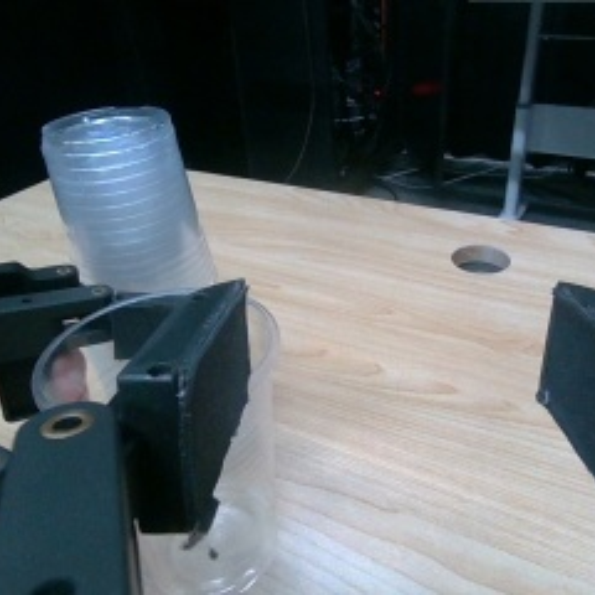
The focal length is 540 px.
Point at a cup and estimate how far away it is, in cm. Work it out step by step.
Position in the image: (110, 147)
Edge pixels: (65, 220), (190, 186)
Apparent span = sqrt((190 - 65)^2 + (220 - 186)^2) = 130 px
Real span ≈ 4.9 cm
Depth = focal length * real span / apparent span = 540 * 4.9 / 130 = 20.4 cm
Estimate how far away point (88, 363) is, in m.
0.183
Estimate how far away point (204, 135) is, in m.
1.671
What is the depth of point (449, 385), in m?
0.341
